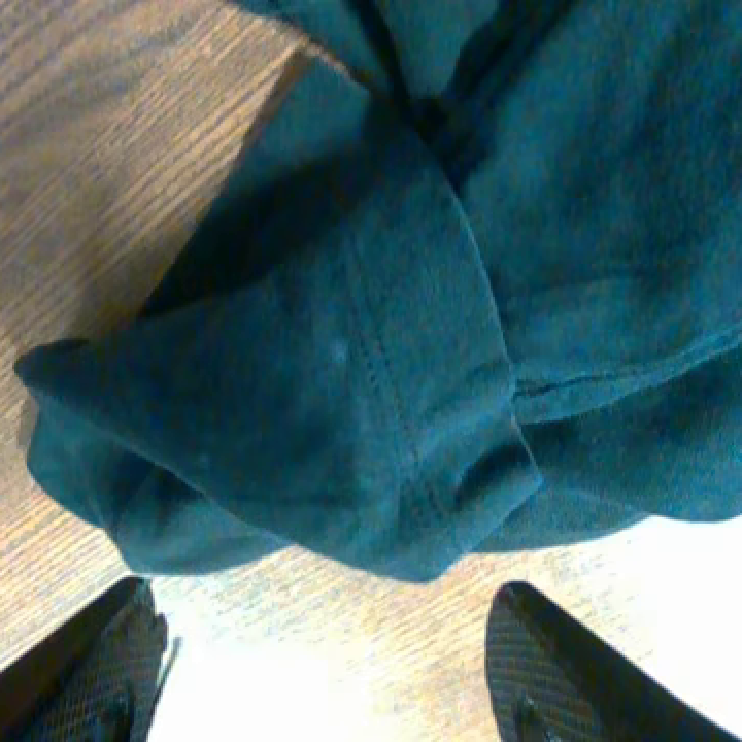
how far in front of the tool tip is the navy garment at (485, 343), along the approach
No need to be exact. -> 4 centimetres
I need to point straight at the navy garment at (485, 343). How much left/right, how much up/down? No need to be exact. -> Right 3 centimetres / up 2 centimetres
